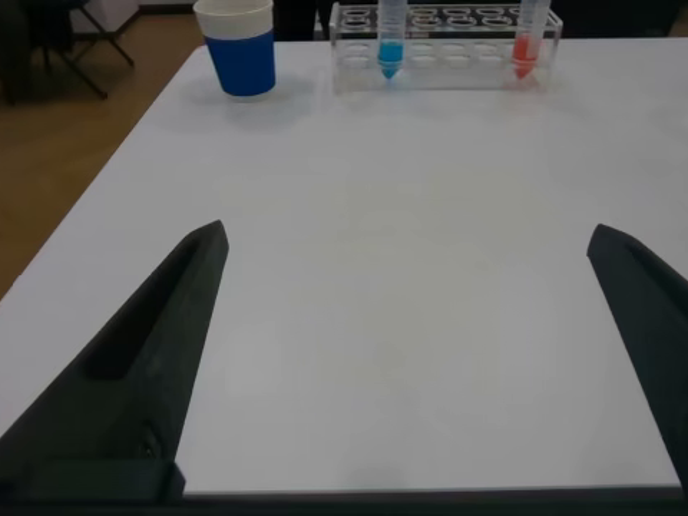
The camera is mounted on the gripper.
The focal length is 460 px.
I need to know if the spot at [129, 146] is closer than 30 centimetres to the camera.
No
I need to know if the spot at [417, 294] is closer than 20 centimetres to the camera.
No
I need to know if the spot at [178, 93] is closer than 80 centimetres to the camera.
Yes
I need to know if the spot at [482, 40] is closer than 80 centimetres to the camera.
Yes
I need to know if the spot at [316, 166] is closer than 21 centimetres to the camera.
No
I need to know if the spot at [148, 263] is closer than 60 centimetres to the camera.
Yes
